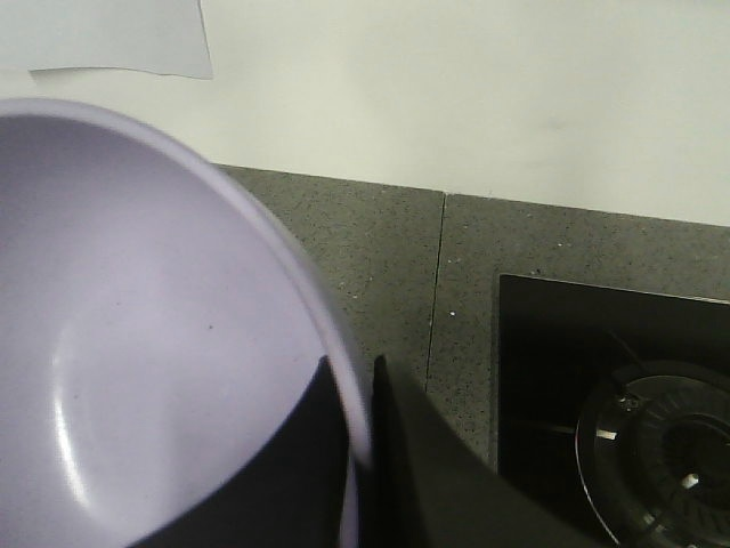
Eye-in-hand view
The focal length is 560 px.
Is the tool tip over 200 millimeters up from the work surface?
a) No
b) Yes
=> b
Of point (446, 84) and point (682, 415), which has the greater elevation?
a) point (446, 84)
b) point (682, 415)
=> a
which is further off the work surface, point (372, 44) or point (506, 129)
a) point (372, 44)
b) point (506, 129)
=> a
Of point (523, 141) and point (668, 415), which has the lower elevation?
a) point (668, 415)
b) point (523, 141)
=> a
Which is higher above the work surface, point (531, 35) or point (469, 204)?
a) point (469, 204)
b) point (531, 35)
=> b
